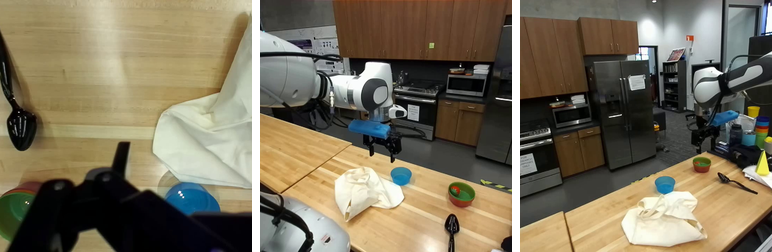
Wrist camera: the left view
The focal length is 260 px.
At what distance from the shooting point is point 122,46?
0.453m

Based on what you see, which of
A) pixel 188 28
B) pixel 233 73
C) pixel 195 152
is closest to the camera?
pixel 233 73

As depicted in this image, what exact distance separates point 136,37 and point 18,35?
204 millimetres

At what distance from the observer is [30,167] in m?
0.550

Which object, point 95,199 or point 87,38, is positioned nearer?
point 95,199

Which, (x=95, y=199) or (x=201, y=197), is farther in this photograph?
(x=201, y=197)

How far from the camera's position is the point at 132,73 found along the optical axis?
46.5 centimetres

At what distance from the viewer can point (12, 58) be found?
482mm

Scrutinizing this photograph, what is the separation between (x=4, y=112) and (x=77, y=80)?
15.6cm

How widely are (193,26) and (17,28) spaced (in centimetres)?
30.2

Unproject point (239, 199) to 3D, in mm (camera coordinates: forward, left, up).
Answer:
(524, -241, -157)

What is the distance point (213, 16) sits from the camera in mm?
419

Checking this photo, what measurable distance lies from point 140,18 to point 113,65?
9.3 cm

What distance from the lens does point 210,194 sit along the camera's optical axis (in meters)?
0.527

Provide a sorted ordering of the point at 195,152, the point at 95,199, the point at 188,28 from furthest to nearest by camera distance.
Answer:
1. the point at 195,152
2. the point at 188,28
3. the point at 95,199

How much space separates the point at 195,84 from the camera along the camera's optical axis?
0.458 meters

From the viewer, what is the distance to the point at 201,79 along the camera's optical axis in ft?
1.489

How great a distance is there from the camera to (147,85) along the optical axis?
0.469 metres

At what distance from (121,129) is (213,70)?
20.4 centimetres

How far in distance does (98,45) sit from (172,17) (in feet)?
0.447

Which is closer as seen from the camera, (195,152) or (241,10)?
(241,10)

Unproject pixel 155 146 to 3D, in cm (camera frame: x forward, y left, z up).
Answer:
(49.4, -5.8, -4.0)

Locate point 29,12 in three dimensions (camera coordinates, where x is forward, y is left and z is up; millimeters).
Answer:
(454, 160, 191)
